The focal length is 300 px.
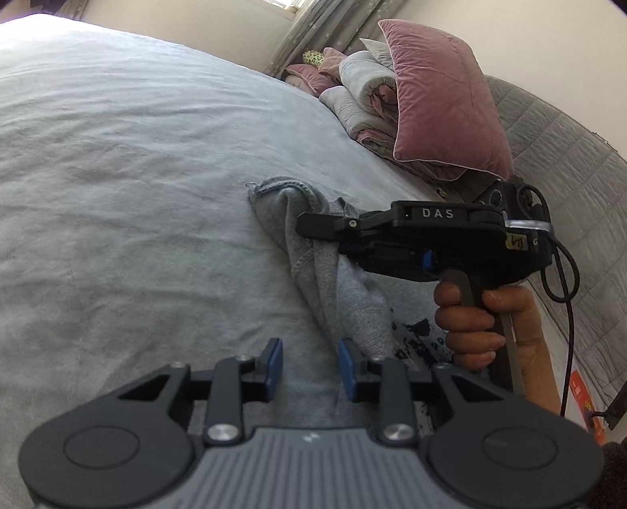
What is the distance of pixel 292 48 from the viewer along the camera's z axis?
1805 millimetres

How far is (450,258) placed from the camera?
0.21m

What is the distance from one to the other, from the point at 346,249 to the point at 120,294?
0.522 ft

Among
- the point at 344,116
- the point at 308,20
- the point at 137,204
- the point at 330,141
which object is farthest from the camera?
the point at 308,20

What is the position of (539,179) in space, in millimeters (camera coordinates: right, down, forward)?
(810, -285, 825)

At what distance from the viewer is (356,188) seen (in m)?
0.49

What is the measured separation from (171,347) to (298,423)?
7.3 cm

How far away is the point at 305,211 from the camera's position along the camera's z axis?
227mm

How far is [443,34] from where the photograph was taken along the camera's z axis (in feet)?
2.64

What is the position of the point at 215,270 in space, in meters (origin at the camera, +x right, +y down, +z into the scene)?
(-0.063, 0.010, 0.184)

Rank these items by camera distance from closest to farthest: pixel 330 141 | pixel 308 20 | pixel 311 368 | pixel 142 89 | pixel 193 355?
pixel 193 355
pixel 311 368
pixel 142 89
pixel 330 141
pixel 308 20

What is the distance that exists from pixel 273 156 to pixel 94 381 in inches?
14.03

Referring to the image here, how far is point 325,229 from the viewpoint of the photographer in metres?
0.21

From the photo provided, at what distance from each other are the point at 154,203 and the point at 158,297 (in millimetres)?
88

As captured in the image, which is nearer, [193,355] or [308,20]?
[193,355]

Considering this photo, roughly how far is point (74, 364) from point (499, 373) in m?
0.26

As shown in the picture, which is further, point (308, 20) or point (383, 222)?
point (308, 20)

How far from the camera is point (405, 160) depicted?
2.651 feet

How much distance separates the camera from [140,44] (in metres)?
0.66

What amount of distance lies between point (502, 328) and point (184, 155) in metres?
0.33

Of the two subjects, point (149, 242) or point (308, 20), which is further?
point (308, 20)

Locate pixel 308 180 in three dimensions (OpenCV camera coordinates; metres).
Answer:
(-0.007, -0.100, 0.394)

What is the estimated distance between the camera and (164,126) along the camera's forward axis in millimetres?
301
